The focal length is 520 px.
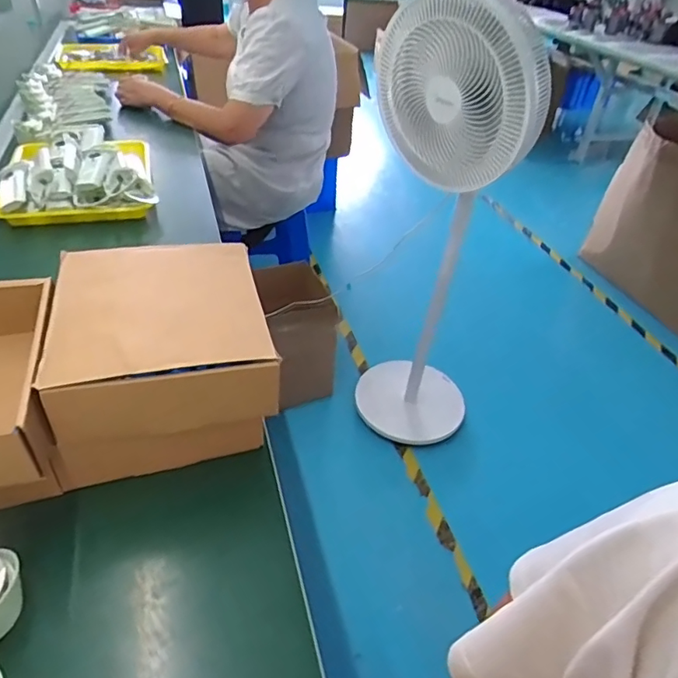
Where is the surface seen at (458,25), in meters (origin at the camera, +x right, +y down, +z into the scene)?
(0.194, -0.510, 0.846)

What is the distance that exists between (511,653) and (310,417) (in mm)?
1270

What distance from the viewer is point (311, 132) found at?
59.07 inches

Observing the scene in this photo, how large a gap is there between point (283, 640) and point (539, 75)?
901mm

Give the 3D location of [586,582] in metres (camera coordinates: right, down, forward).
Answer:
(0.105, 0.104, 0.223)

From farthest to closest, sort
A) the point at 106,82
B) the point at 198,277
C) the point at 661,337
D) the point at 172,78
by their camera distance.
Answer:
the point at 661,337, the point at 172,78, the point at 106,82, the point at 198,277

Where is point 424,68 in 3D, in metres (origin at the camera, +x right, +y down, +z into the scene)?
(0.153, -0.489, 0.940)

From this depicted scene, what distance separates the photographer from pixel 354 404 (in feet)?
5.239

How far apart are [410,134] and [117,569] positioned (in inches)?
35.49

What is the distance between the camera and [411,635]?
112.7 centimetres

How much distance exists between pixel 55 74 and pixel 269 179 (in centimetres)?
64.7

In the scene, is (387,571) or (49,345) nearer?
(49,345)

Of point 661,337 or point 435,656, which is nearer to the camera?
point 435,656

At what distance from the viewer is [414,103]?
3.247 feet

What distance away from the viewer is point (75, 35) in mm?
1987

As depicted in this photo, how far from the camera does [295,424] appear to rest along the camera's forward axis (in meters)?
1.496

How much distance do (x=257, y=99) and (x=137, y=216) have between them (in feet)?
1.910

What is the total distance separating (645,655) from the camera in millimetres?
180

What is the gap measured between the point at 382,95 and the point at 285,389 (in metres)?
0.843

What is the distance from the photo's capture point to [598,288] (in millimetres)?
2184

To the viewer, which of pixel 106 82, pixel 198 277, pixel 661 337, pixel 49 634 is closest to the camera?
pixel 49 634

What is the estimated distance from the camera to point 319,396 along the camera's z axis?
1.567 metres

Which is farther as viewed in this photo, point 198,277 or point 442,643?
point 442,643
